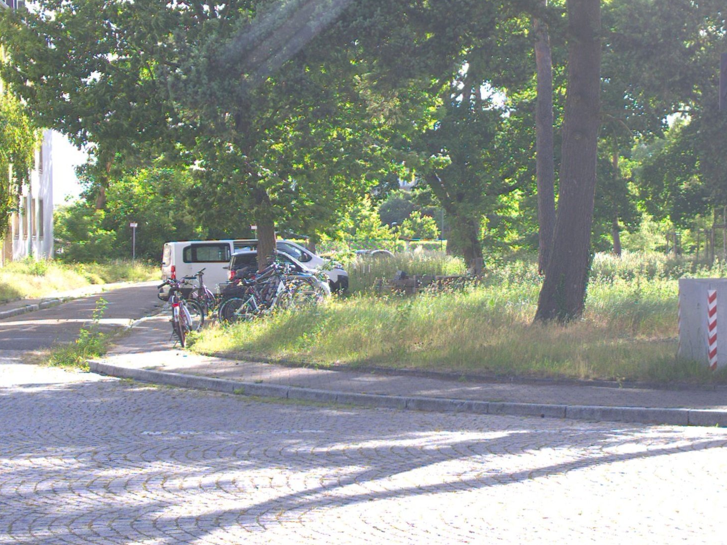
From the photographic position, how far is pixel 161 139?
1480 inches

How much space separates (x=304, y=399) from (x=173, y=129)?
20.0 m

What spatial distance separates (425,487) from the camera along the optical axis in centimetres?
1069

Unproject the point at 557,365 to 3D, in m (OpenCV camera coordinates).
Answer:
(2.11, 1.01, 18.74)

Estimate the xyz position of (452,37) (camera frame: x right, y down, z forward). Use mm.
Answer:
(1164, -3039, 22339)

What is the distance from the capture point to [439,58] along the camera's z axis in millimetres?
21262

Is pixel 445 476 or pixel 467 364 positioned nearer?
pixel 445 476

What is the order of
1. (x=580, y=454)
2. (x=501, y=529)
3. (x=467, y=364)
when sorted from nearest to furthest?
1. (x=501, y=529)
2. (x=580, y=454)
3. (x=467, y=364)

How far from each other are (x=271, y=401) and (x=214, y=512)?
25.8ft

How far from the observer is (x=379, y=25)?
20.6 meters

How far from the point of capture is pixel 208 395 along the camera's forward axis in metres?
18.4

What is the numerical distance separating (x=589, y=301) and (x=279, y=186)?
41.7 feet

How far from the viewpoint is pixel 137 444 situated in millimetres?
13296

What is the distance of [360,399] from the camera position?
17.8 meters

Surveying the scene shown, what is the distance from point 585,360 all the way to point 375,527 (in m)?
9.98

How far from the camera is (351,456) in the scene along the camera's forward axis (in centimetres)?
1213

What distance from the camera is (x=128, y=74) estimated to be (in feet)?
123

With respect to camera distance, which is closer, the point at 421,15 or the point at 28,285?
the point at 421,15

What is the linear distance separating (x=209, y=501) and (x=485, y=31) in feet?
41.7

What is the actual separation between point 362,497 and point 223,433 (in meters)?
3.83

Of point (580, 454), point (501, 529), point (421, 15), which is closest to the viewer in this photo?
point (501, 529)

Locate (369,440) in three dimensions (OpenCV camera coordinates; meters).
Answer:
(0.05, 1.29, 13.23)

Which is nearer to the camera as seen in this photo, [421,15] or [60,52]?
[421,15]
